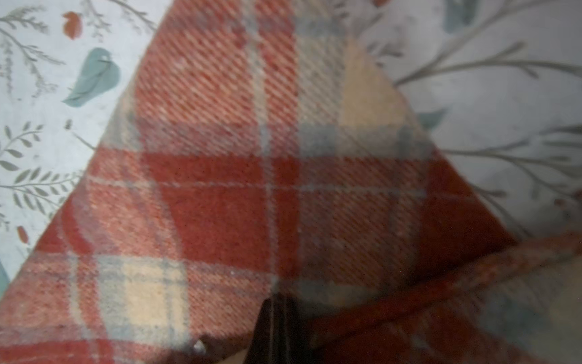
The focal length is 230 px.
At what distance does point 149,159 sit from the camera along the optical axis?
0.087 metres

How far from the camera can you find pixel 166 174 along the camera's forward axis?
0.087 metres

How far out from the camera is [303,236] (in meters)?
0.091

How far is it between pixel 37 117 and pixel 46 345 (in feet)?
0.340

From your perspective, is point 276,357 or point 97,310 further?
point 97,310

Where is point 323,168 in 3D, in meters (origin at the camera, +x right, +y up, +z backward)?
(0.012, 0.005, -0.085)

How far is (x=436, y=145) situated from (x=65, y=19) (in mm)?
165

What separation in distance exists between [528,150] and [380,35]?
0.061 meters

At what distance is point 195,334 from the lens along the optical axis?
0.099m

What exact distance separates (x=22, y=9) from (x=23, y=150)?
0.205ft

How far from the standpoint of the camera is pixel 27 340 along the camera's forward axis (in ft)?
0.343

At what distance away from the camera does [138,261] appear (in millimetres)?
97

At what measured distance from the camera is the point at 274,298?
0.295 feet

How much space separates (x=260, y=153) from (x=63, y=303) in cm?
11.6

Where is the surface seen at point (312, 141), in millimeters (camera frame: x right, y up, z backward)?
(8, 14, -81)

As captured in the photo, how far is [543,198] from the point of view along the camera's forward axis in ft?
0.262

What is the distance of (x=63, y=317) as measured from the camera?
0.337 feet

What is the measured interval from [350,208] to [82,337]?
136 mm

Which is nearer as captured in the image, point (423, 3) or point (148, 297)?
point (423, 3)

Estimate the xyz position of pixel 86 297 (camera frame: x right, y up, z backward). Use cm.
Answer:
(-9.5, -5.0, -10.1)

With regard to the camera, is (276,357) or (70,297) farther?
(70,297)
